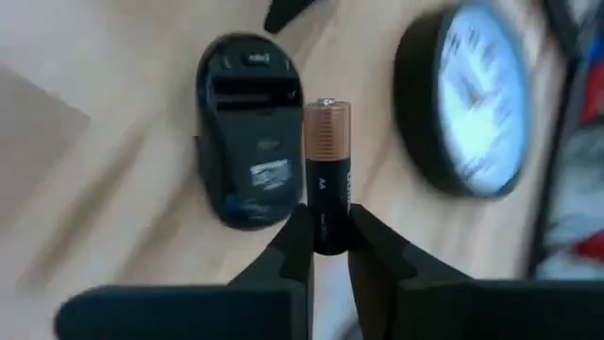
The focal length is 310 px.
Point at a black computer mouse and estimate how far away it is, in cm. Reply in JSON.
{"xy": [248, 141], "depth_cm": 15.7}
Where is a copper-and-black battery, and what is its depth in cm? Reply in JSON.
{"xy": [326, 112], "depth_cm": 8.7}
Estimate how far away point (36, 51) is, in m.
0.124
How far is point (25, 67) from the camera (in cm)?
12.3
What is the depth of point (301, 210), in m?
0.098
